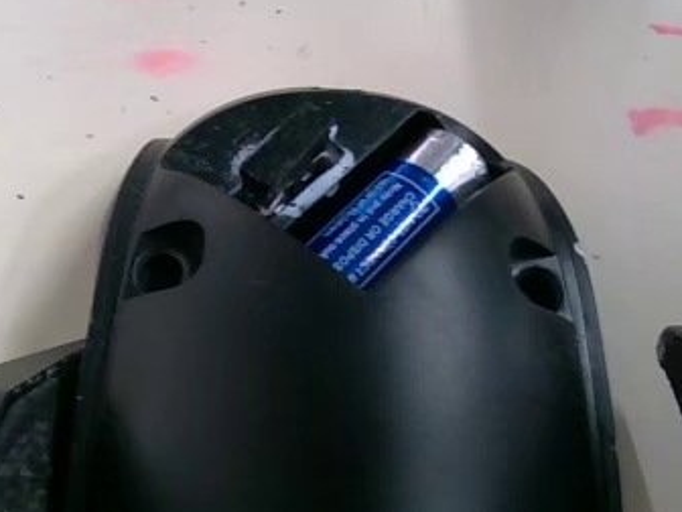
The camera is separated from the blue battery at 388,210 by 9.4 centimetres.
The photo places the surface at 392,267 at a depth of 8.8 centimetres.
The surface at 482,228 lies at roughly 9.5 centimetres from the camera.
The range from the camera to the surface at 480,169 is 10.1 centimetres.
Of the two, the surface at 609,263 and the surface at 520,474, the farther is the surface at 609,263.
